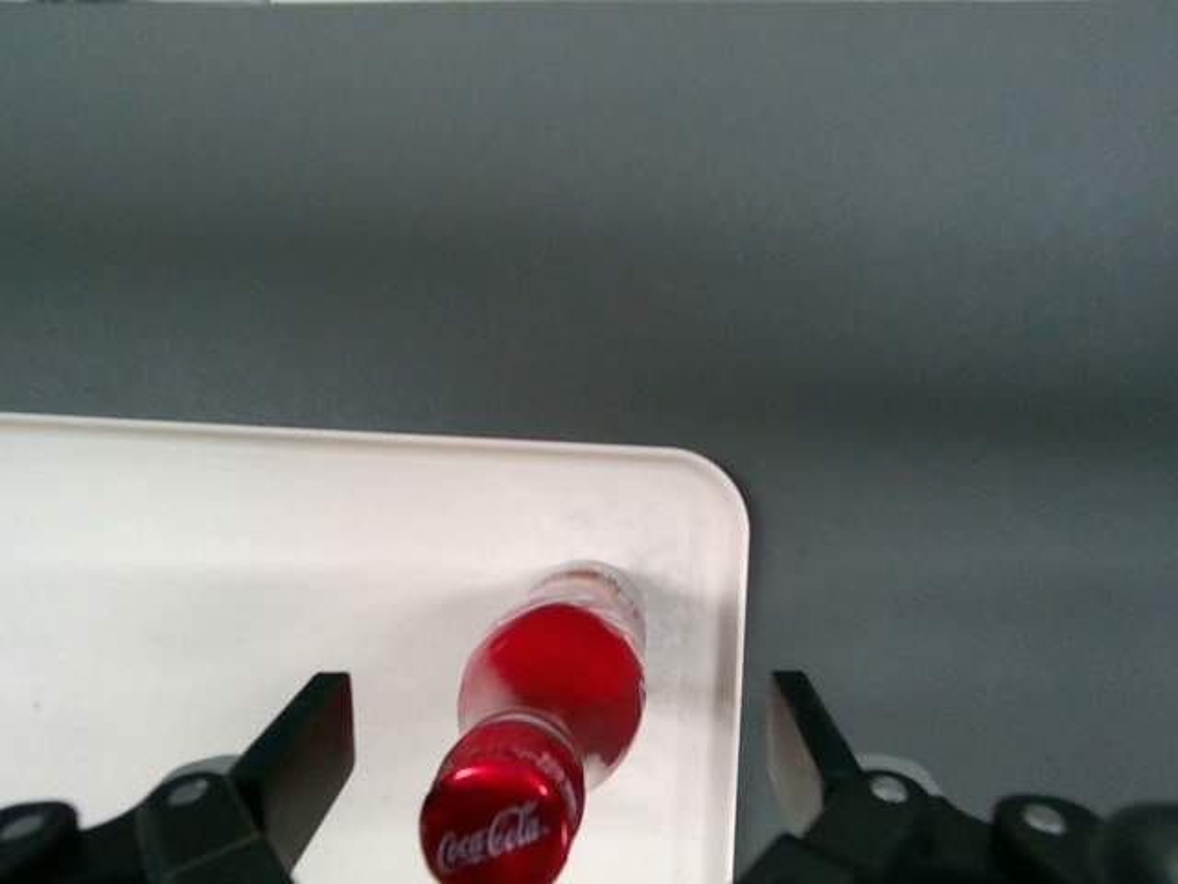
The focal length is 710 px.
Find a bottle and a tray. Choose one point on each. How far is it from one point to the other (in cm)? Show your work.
Bottle: pixel (554, 689), depth ≈ 17.5 cm
Tray: pixel (194, 566), depth ≈ 31.2 cm
Difference in the image plane ≈ 16.8 cm
Depth difference = 31.2 - 17.5 = 13.7 cm
Distance = sqrt(difference in the image plane^2 + depth difference^2) = sqrt(16.8^2 + 13.7^2) = 21.7 cm
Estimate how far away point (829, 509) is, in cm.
30.9
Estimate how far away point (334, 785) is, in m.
0.128
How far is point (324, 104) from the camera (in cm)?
32.7
